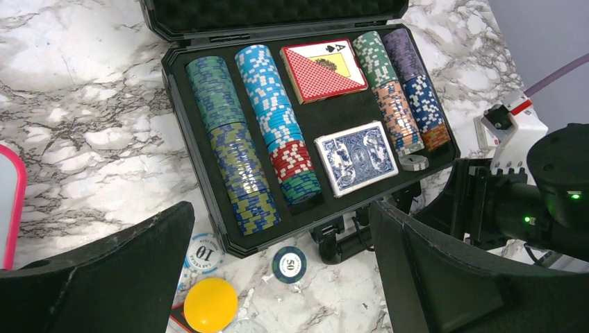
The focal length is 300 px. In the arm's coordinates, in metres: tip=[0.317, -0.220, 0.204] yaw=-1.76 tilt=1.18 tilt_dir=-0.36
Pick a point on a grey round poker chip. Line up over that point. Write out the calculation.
Grey round poker chip: pixel (414, 162)
Spot straight below the gripper: (229, 228)
Gap right in the image ≈ 0.216 m
Gap up in the image ≈ 0.084 m
Image right, in the arm's axes = (cos(yaw), sin(yaw)) = (cos(-1.76), sin(-1.76)) = (-0.188, -0.982)
Image up, in the arm's axes = (-sin(yaw), cos(yaw)) = (0.982, -0.188)
Move = gap right × image right + gap up × image up = 0.216 × (-0.188, -0.982) + 0.084 × (0.982, -0.188) = (0.042, -0.228) m
Goal = tip + move = (0.317, -0.220) + (0.042, -0.228) = (0.359, -0.448) m
Length of the move = √(0.042² + (-0.228)²) = 0.232 m
Already lined up (within 0.02 m)? 0.232 ≥ 0.02, so no
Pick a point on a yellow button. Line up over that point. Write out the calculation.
Yellow button: pixel (211, 297)
Spot straight below the gripper: (229, 228)
Gap right in the image ≈ -0.006 m
Gap up in the image ≈ -0.063 m
Image right, in the arm's axes = (cos(yaw), sin(yaw)) = (cos(-1.76), sin(-1.76)) = (-0.188, -0.982)
Image up, in the arm's axes = (-sin(yaw), cos(yaw)) = (0.982, -0.188)
Move = gap right × image right + gap up × image up = -0.006 × (-0.188, -0.982) + (-0.063) × (0.982, -0.188) = (-0.061, 0.018) m
Goal = tip + move = (0.317, -0.220) + (-0.061, 0.018) = (0.256, -0.202) m
Length of the move = √((-0.061)² + 0.018²) = 0.064 m
Already lined up (within 0.02 m)? 0.064 ≥ 0.02, so no
